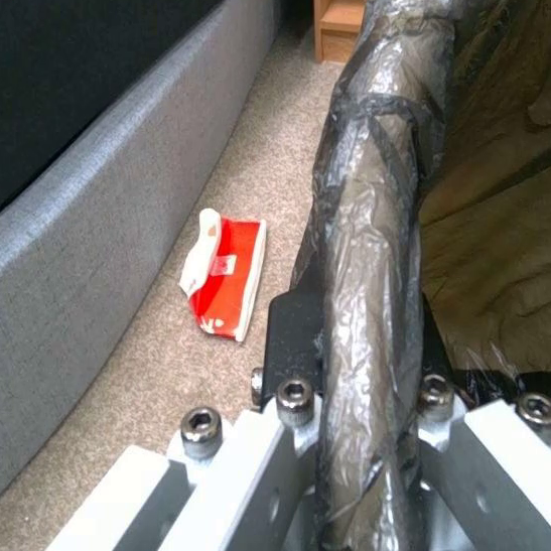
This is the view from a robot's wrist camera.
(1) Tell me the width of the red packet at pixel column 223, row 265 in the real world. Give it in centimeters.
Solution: Around 10.1 cm.
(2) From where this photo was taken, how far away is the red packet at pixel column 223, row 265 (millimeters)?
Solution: Around 681 mm.
